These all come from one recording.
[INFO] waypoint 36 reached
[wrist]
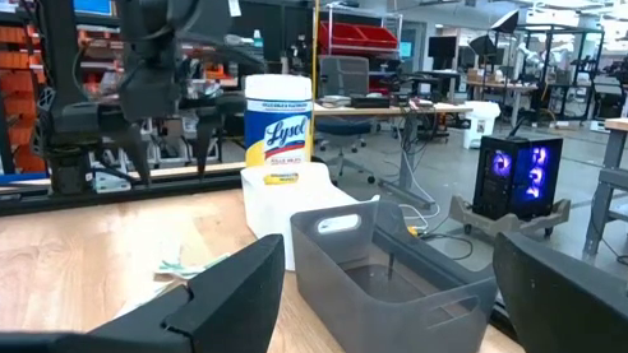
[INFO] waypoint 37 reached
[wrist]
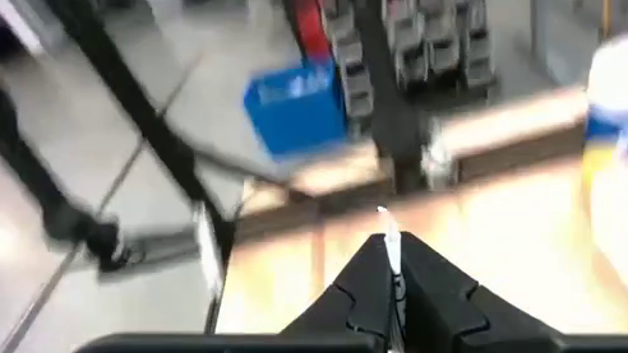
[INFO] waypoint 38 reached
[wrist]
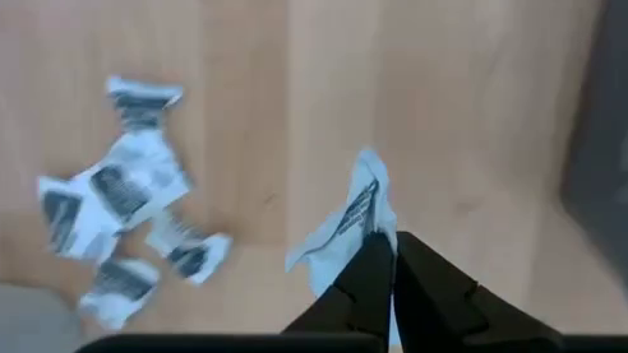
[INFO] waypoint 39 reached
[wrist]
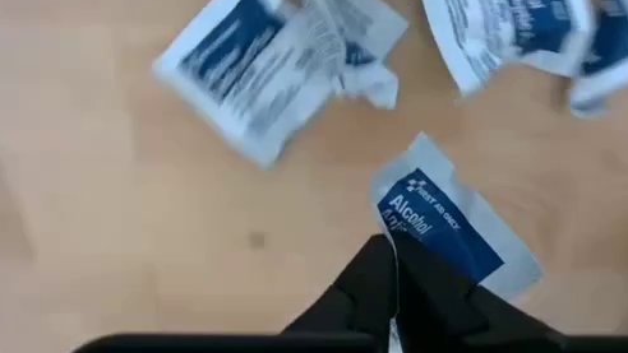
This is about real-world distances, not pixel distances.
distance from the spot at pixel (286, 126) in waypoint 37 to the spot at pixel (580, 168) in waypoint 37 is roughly 6.1 feet
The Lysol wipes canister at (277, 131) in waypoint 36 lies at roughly 2.1 feet from the camera.
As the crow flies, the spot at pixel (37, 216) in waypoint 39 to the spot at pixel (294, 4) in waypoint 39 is 0.4 feet.
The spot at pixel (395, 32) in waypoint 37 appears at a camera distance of 7.0 feet.
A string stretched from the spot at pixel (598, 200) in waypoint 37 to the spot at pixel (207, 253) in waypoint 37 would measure 2.0 feet.
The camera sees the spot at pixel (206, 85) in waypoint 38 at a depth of 0.7 feet.
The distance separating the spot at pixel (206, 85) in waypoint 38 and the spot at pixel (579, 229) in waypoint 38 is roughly 0.7 feet.
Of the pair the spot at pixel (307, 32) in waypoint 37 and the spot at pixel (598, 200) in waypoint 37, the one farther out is the spot at pixel (307, 32) in waypoint 37.
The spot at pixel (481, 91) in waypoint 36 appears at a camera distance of 14.9 feet.
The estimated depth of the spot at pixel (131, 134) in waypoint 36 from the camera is 1.5 feet.
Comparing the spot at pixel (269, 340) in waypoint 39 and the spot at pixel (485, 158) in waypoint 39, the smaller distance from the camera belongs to the spot at pixel (269, 340) in waypoint 39.
